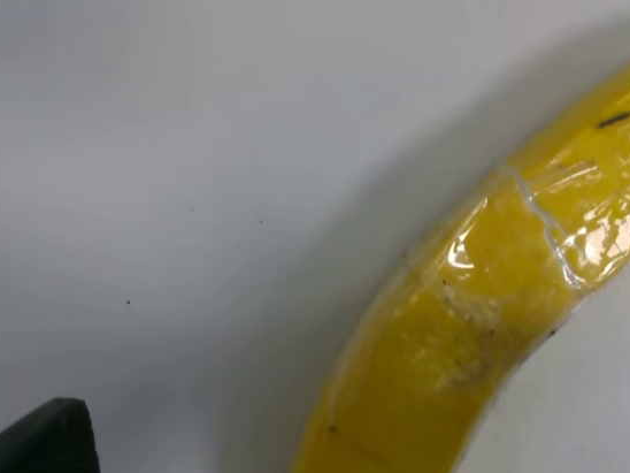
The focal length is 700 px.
**to reach the yellow peel at 552,223 do the jaws go right?**
Yes

**What is the distance between the camera and the yellow peel at 552,223? (in cm) Roughly is fine. Just the number.**
13

**Up or down in my own frame, to aim at the yellow peel at 552,223?**
up

